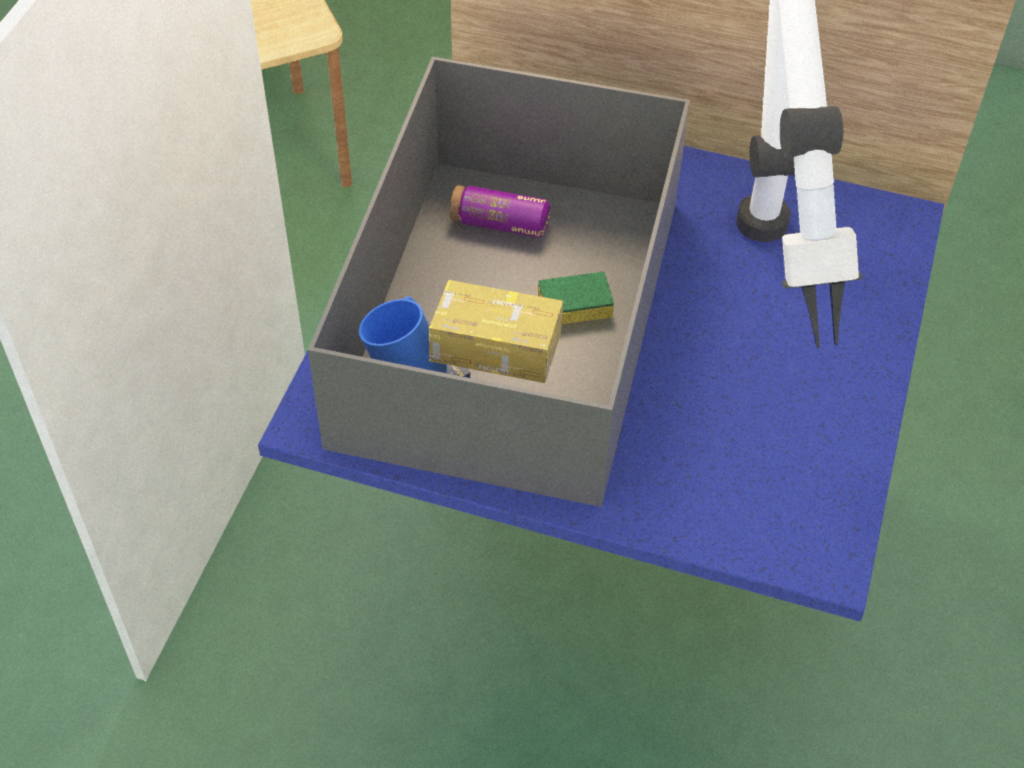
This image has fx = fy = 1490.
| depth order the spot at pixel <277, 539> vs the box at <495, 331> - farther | The spot at pixel <277, 539> |
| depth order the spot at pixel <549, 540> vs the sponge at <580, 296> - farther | The spot at pixel <549, 540> |
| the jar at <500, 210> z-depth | 2.3 m |
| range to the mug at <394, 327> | 2.1 m |
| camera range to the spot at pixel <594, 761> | 2.8 m |
